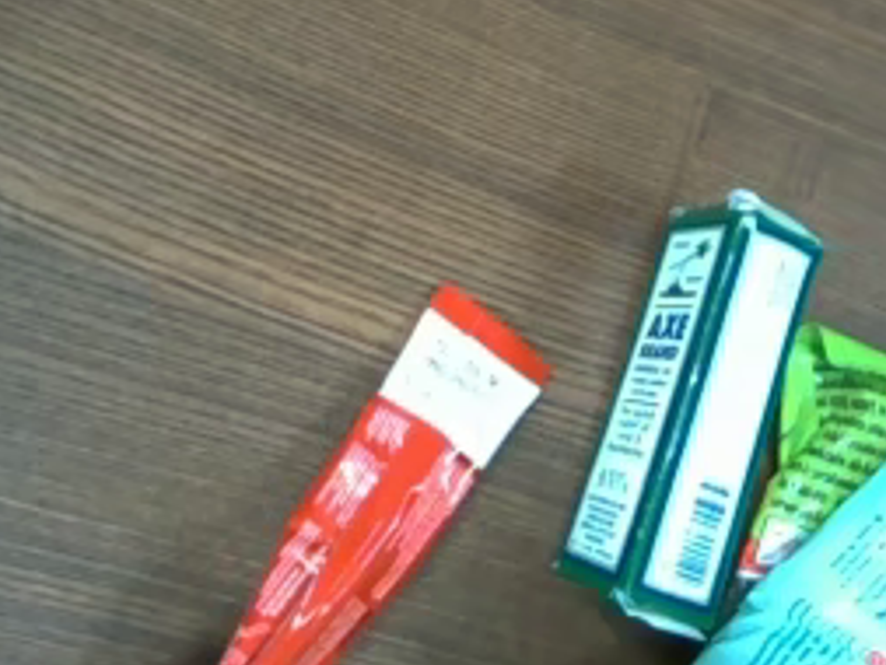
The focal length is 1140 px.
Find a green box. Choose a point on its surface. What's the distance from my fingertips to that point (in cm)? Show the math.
Where the fingertips would meet: pixel (366, 615), depth ≈ 9.5 cm
Green box: pixel (660, 526), depth ≈ 24.8 cm
Ahead = object depth - fingertip depth = 24.8 - 9.5 = 15.3 cm
Right of the fingertips ≈ 6.3 cm
Down from the fingertips ≈ 3.5 cm
Total distance = sqrt(ahead^2 + right^2 + down^2) = sqrt(15.3^2 + 6.3^2 + 3.5^2) = 16.9 cm
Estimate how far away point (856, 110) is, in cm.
31.5
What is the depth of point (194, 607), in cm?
25.3
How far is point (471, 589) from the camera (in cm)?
27.1
